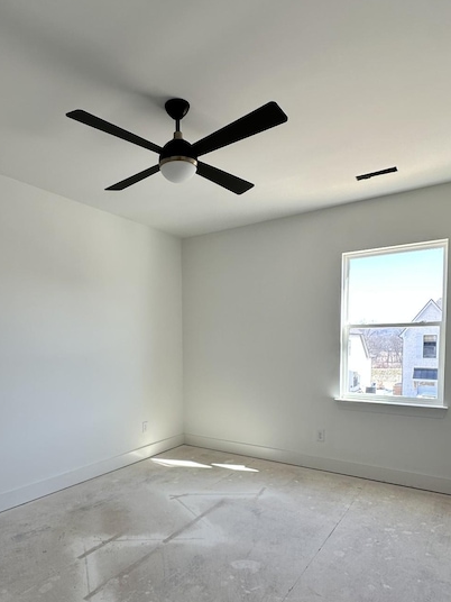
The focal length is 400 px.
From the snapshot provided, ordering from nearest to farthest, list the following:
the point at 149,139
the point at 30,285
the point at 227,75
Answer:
the point at 227,75 < the point at 149,139 < the point at 30,285

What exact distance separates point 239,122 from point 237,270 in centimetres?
293

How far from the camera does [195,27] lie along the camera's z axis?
190 centimetres

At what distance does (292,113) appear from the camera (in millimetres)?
2597

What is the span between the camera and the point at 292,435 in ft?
14.2

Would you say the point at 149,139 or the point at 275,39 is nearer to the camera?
the point at 275,39

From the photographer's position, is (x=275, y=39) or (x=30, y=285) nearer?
(x=275, y=39)

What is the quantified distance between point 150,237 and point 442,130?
2.94 metres

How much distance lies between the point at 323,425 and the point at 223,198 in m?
2.45

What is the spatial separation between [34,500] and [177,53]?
3.32 m

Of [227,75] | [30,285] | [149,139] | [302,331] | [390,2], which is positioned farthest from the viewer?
[302,331]

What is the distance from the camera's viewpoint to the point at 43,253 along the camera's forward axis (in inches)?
138

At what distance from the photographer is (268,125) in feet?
6.37

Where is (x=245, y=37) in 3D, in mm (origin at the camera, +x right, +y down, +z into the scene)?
(67, -1120, 1983)

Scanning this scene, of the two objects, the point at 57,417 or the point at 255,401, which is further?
the point at 255,401

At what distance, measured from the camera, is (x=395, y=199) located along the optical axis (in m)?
4.06

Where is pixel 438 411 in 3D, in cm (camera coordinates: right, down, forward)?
(184, 100, 364)

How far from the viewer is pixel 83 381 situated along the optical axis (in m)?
3.76

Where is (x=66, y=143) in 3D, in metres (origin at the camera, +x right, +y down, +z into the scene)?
(-1.06, -1.01, 2.76)

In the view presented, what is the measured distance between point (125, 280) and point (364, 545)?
3.25m

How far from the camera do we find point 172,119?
2571 millimetres

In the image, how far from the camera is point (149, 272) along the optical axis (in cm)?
472

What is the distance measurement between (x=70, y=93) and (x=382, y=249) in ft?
9.84
